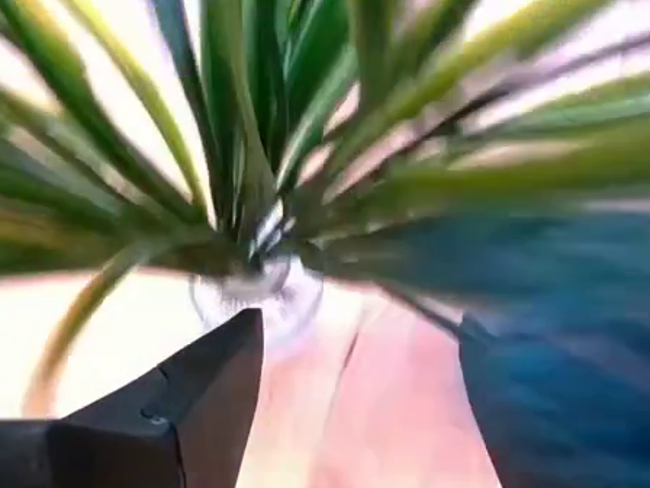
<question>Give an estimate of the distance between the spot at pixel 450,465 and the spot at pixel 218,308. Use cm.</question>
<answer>16.4 cm</answer>
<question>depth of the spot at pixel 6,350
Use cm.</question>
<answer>26.0 cm</answer>
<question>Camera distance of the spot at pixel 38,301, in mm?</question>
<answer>271 mm</answer>
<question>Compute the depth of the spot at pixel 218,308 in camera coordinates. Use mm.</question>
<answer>281 mm</answer>
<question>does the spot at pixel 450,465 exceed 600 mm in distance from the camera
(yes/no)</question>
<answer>No</answer>
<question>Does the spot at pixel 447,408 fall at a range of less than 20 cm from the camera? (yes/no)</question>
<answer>No</answer>
